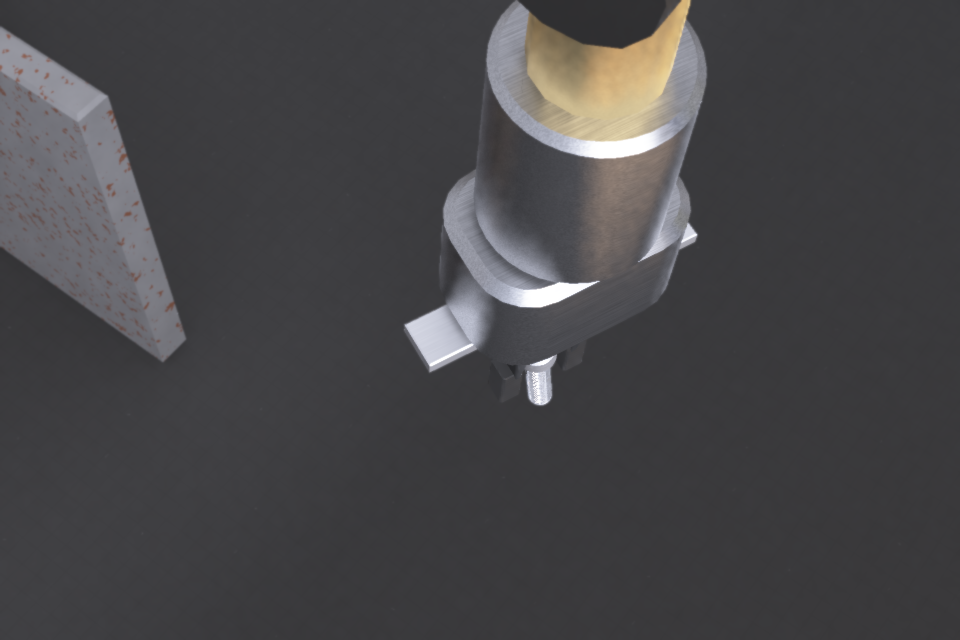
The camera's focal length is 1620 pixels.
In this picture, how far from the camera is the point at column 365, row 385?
About 1.66 meters

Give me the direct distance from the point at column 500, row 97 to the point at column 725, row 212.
About 1.36 meters

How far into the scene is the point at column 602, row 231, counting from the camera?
About 0.47 meters

